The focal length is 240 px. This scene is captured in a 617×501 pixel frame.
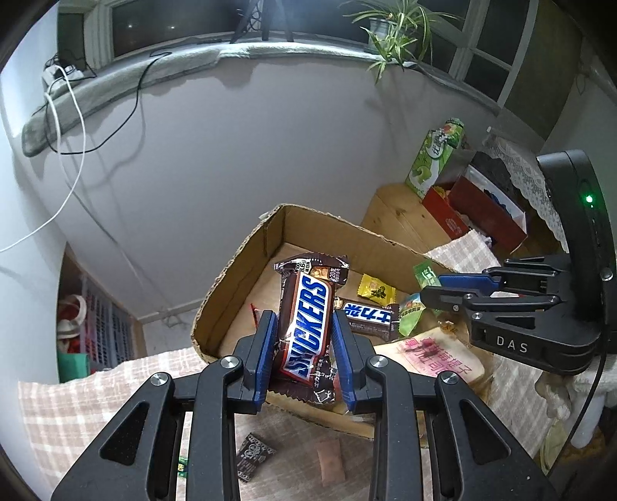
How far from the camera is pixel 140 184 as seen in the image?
397mm

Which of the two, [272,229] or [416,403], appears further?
[272,229]

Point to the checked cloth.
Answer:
[77,405]

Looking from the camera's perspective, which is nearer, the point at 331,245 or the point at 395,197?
the point at 331,245

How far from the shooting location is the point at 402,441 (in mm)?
42

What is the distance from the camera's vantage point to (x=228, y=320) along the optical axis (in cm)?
20.6

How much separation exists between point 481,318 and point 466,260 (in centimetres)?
26.4

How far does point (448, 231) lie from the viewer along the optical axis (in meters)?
0.68

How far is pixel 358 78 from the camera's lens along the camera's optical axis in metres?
0.41

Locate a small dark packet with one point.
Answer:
(255,461)

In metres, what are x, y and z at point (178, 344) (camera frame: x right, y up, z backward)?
(-0.494, -0.347, -0.792)

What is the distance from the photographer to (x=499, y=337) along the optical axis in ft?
0.27

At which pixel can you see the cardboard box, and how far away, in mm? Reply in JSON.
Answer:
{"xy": [231, 270], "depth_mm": 187}

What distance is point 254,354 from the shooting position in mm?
82

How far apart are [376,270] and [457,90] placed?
0.73m

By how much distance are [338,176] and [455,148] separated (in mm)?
403

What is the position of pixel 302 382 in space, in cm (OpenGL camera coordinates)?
(-0.1, -5.7, -9.6)

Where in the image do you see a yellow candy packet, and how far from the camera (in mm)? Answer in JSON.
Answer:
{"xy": [376, 291], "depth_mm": 241}

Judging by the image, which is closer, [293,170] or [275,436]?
[275,436]

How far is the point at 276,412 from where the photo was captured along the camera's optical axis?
0.17 metres

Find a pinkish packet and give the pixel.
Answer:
(330, 461)

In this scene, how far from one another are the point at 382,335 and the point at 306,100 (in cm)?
45.7
